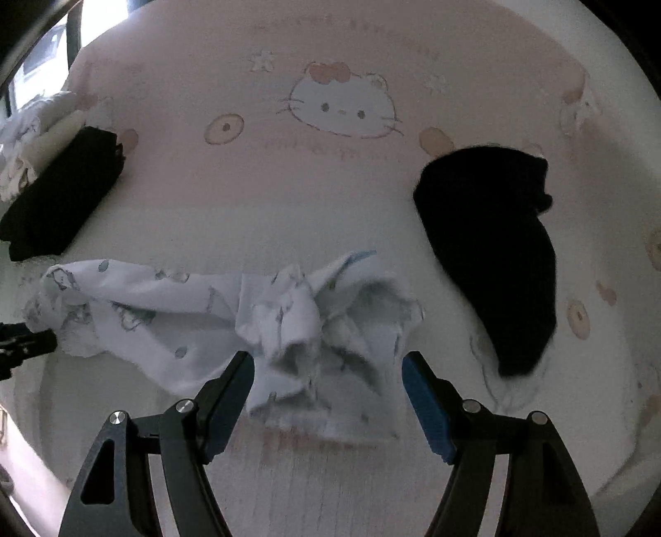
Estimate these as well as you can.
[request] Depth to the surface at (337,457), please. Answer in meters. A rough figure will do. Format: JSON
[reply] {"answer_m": 0.16}
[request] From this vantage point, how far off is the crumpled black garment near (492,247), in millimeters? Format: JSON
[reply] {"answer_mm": 228}
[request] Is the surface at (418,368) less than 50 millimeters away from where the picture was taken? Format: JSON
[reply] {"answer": false}
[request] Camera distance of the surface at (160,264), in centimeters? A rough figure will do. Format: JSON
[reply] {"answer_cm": 24}
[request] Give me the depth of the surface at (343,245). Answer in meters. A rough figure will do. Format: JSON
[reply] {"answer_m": 0.27}
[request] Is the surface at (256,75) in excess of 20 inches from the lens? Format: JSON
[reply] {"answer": false}
